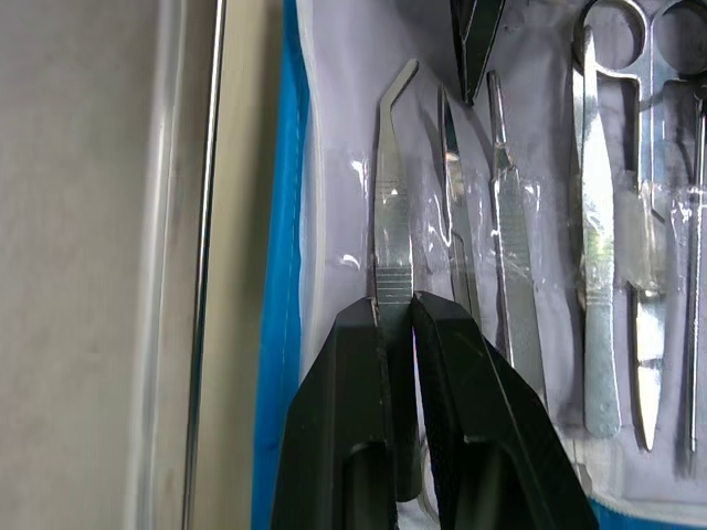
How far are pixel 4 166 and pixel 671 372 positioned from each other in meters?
0.229

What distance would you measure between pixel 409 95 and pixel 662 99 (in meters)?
0.073

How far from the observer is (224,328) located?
0.460 ft

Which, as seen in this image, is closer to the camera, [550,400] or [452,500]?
[452,500]

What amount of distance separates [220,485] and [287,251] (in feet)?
0.275

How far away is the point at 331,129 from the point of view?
119 millimetres

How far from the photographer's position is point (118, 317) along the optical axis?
149 mm

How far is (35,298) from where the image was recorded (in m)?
0.152

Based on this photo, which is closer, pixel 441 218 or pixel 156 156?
pixel 441 218

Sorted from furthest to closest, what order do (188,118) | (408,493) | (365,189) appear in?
(188,118) > (365,189) > (408,493)

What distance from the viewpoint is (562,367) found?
0.119 metres

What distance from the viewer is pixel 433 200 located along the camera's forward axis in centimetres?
11.8

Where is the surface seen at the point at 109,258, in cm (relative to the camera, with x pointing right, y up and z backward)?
(-8.5, 0.2, -15.0)

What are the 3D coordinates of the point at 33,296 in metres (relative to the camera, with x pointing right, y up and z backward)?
(-0.114, -0.011, -0.152)

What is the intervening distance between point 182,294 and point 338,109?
0.078 m

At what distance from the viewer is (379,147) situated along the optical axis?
0.379ft

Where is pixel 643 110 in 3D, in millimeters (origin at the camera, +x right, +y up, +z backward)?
(82, 44, -122)

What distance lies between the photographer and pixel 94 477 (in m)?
0.147

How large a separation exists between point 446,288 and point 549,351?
3.4 centimetres

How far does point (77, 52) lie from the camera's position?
6.09 inches

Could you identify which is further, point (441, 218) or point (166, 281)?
point (166, 281)

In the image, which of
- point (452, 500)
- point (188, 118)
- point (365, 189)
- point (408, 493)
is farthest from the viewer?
point (188, 118)

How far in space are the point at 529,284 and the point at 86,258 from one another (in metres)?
0.146
